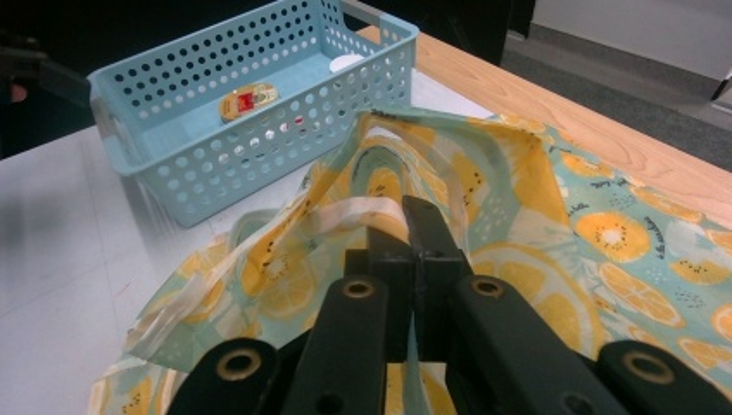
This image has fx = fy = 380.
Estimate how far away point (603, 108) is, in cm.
134.7
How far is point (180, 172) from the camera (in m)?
0.298
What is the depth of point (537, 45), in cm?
167.4
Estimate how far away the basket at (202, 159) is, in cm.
33.1
